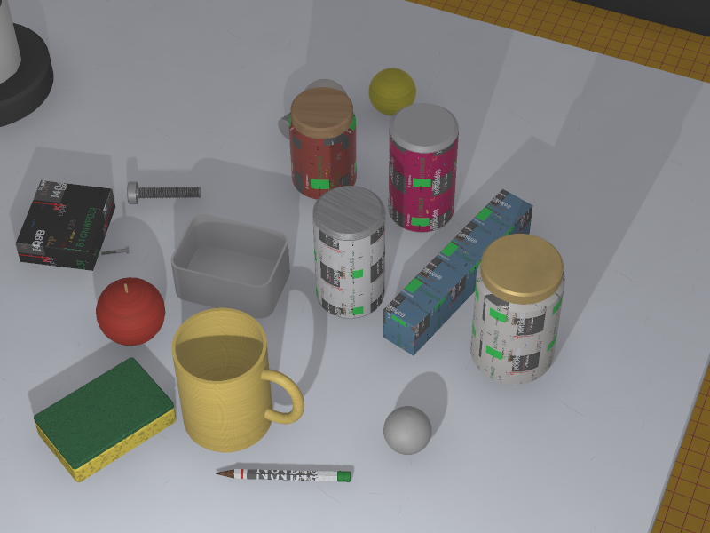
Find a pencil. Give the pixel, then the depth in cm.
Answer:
[287, 474], 134.2 cm

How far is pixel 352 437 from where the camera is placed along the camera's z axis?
1377mm

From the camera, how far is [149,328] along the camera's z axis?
1.413 m

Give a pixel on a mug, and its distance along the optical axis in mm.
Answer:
(233, 401), 1310 mm

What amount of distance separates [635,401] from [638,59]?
1632 millimetres

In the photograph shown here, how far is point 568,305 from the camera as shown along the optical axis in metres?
1.471

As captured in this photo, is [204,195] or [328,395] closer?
[328,395]

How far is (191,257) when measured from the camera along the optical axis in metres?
1.506

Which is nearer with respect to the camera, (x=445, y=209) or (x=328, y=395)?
(x=328, y=395)

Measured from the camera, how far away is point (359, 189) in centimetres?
140.4

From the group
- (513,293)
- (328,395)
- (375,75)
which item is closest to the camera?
(513,293)

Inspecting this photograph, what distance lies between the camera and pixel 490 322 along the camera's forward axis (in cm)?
135.2

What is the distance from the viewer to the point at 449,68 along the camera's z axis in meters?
1.684

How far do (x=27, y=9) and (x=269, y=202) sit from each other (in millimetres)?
414

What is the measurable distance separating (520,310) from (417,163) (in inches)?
8.04

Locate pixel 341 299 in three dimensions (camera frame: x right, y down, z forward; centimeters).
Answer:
(-1.3, 3.1, 143.7)

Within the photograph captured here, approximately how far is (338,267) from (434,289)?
9.5cm

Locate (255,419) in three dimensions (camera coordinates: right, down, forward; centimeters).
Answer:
(-8.8, 13.4, 134.8)

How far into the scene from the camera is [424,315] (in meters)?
1.409
